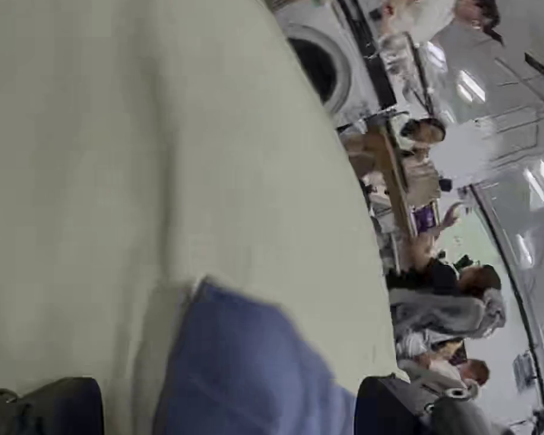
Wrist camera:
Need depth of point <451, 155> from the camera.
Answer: Approximately 624.8 cm.
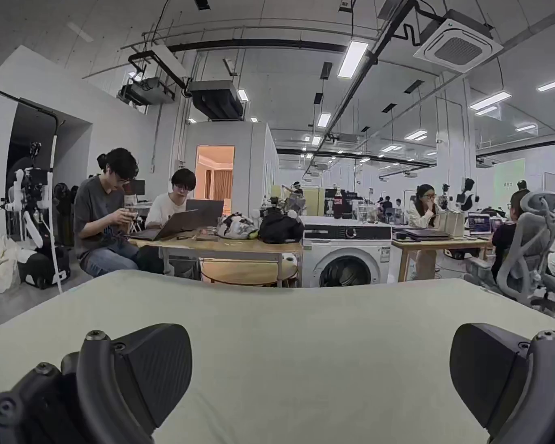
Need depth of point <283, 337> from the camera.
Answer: Approximately 66.5 cm.
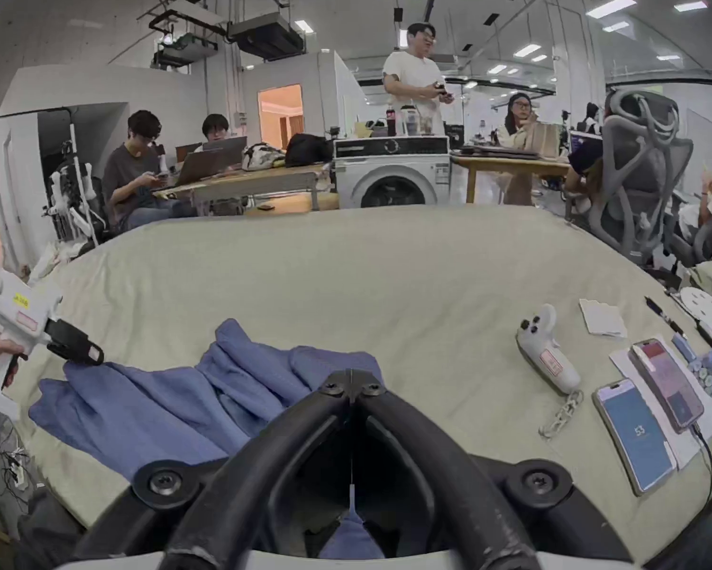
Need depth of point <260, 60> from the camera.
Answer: Approximately 461.9 cm.
